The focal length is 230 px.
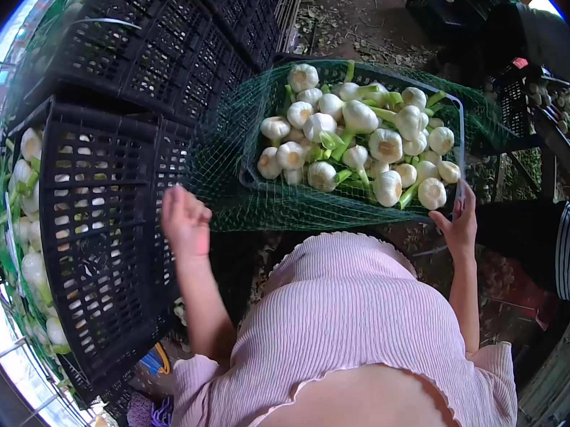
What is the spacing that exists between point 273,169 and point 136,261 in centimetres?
32.0

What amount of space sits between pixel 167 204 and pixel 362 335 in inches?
11.48

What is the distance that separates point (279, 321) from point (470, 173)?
5.207 ft

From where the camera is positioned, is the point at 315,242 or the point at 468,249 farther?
the point at 315,242

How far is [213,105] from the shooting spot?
0.807 metres

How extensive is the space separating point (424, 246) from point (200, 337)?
142.6 cm

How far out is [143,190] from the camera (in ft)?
1.128

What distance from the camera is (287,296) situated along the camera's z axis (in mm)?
230

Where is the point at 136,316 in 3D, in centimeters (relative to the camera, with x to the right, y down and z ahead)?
(-30.2, 20.4, 34.2)

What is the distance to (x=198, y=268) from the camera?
0.983ft

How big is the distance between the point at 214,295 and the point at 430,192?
416 mm

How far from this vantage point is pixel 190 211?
0.302 meters

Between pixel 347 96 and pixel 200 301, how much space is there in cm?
45.7

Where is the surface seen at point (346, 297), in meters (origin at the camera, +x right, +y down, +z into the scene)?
(0.063, 0.085, 0.213)

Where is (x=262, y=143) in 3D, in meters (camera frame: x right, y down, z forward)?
(-0.044, -0.141, 0.437)

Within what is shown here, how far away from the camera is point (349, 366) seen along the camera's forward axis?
0.154 meters

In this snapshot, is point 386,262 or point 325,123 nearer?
point 386,262

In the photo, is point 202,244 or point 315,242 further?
point 315,242

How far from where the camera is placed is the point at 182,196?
0.977 ft

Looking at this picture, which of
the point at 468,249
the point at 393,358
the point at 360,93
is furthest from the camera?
the point at 360,93

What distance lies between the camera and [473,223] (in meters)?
0.274

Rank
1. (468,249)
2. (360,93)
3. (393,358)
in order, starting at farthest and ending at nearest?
(360,93) > (468,249) > (393,358)

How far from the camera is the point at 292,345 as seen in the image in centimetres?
18.4
